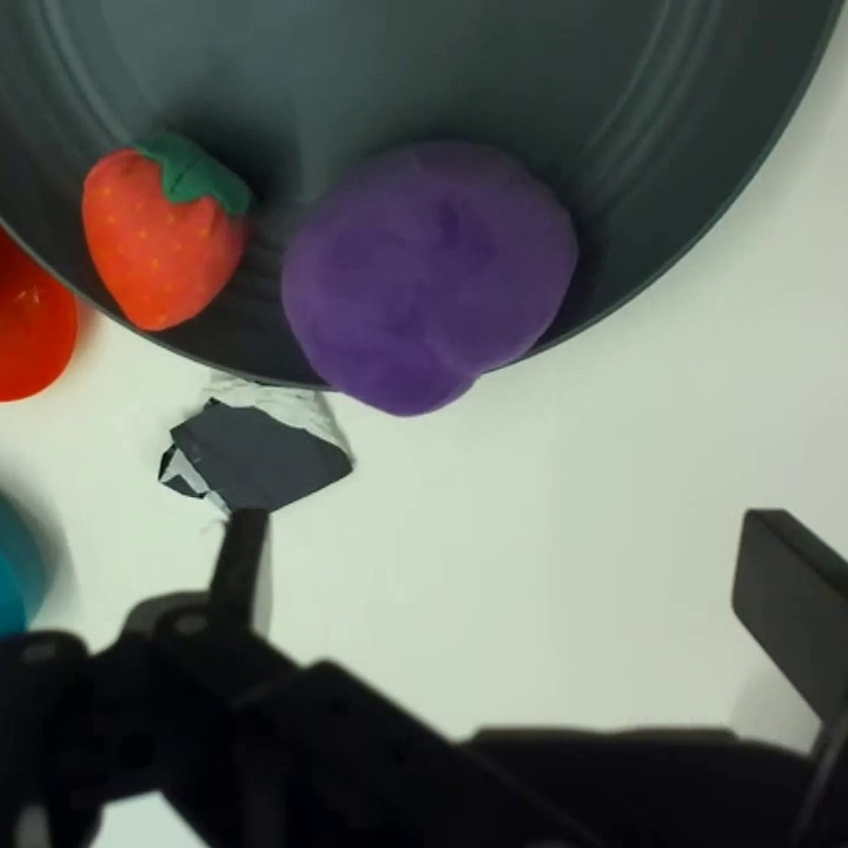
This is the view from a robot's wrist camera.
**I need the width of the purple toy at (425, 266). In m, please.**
Approx. 0.079m

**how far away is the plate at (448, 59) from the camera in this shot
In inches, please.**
Approx. 9.9in

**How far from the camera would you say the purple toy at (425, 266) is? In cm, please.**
Approx. 22.1cm

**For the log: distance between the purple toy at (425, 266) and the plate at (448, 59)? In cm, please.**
Approx. 7.3cm

